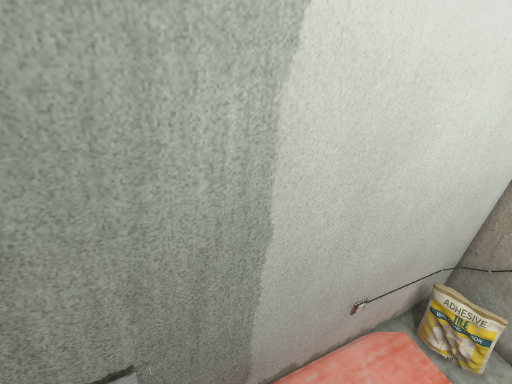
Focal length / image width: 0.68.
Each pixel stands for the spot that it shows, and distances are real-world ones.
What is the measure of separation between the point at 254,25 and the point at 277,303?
3.265 ft

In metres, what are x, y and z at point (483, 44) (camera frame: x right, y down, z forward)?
(0.662, -0.429, 1.033)

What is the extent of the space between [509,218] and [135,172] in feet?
6.180

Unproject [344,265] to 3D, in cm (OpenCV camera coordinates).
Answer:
(35.4, 29.4, 142.2)

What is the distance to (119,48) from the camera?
0.581 metres

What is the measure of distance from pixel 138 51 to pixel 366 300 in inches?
61.11

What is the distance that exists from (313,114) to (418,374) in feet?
5.518

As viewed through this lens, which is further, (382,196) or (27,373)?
(382,196)

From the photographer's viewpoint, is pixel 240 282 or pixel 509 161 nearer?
pixel 240 282

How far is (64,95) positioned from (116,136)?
112 millimetres

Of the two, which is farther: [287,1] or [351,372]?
[351,372]

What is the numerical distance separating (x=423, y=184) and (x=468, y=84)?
1.278 ft

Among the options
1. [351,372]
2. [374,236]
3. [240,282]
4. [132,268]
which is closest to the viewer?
[132,268]

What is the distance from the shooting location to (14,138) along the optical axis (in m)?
0.583

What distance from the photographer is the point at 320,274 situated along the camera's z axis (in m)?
1.368

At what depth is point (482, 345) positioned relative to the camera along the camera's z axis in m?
1.808

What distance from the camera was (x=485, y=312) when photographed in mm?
1823

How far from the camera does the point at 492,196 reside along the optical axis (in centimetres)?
176.6

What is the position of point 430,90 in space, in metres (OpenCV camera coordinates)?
(0.510, -0.297, 1.038)

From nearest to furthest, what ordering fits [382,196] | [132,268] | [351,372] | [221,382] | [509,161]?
[132,268], [382,196], [221,382], [509,161], [351,372]

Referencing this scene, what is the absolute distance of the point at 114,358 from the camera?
3.445ft

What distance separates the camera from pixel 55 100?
579 millimetres

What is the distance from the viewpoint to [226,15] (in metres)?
0.633
